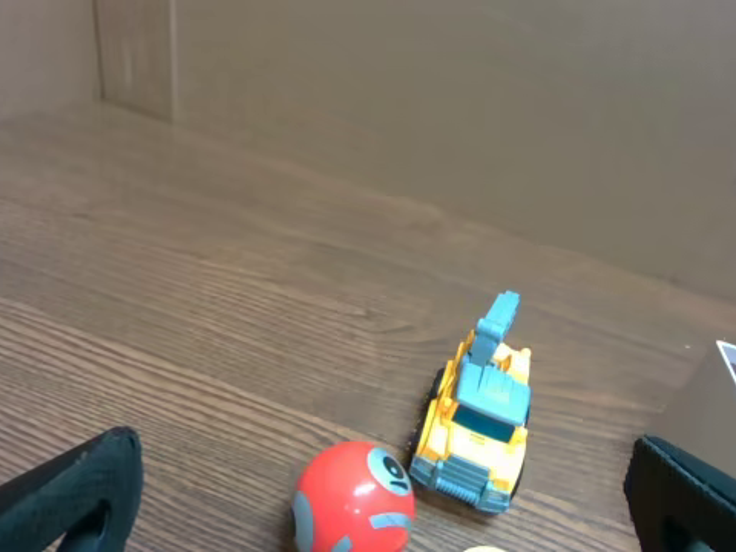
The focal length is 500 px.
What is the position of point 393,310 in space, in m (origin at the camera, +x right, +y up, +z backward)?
(0.022, -0.030, -0.426)

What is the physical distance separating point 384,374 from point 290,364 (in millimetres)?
67

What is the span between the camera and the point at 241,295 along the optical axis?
0.40 m

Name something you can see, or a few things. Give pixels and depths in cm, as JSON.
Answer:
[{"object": "red ball", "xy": [353, 496], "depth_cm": 21.3}, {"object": "brown wall", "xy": [511, 92], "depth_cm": 53.9}, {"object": "yellow toy truck", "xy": [476, 414], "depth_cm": 26.3}]

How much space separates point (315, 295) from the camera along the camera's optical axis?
423 millimetres

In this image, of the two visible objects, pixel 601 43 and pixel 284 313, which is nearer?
pixel 284 313

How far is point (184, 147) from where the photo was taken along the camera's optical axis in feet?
2.03

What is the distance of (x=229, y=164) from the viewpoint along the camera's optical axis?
60.3cm

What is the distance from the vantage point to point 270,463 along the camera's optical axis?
0.28 meters

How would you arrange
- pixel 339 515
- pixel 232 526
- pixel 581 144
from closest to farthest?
pixel 339 515 < pixel 232 526 < pixel 581 144

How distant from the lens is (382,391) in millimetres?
344

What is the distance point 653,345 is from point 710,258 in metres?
0.18

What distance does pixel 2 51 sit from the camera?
0.56 metres

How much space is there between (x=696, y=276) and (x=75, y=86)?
0.81 meters

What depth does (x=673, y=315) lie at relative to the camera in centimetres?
52.2

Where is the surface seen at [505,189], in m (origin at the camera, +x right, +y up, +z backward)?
(0.165, 0.104, -0.591)

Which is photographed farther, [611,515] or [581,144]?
[581,144]

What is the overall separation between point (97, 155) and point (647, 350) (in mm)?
602
